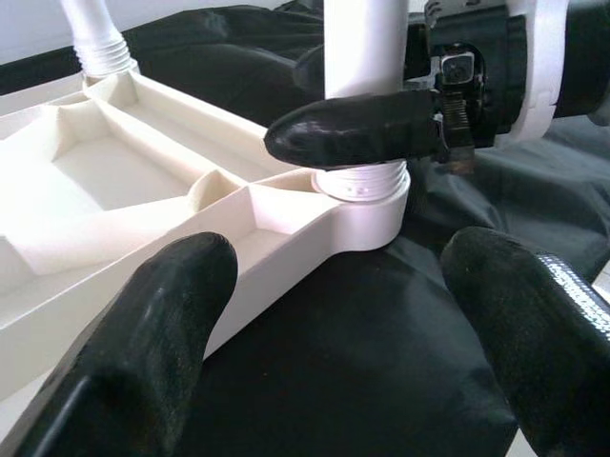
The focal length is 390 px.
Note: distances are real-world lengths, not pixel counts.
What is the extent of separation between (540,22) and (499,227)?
0.487ft

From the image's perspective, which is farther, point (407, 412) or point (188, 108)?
point (188, 108)

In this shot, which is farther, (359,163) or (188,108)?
(188,108)

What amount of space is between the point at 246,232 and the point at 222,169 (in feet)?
0.123

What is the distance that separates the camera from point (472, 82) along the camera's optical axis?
134 millimetres

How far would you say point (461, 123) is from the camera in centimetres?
13.6

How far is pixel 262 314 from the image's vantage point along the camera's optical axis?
0.674ft

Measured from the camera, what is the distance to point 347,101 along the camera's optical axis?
14.3 centimetres

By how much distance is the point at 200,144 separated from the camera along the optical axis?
0.297 metres

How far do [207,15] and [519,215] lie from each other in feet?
1.738

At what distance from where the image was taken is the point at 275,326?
0.660 feet

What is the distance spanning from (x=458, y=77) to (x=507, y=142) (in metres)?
0.035

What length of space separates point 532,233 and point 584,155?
0.105 meters

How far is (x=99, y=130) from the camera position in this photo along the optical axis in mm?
328

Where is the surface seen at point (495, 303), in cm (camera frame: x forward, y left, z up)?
(7.7, -3.7, -1.5)

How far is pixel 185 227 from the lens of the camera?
184 mm

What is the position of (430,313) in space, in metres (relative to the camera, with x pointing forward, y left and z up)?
(0.204, -0.064, -0.045)

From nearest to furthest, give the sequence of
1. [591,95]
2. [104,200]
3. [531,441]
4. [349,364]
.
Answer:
[531,441], [591,95], [349,364], [104,200]

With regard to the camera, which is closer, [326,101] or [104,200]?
[326,101]

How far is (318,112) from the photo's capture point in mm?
144

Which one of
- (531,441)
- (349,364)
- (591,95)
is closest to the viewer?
(531,441)

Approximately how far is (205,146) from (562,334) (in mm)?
272

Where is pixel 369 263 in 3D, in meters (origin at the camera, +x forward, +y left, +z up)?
(0.229, -0.036, -0.021)
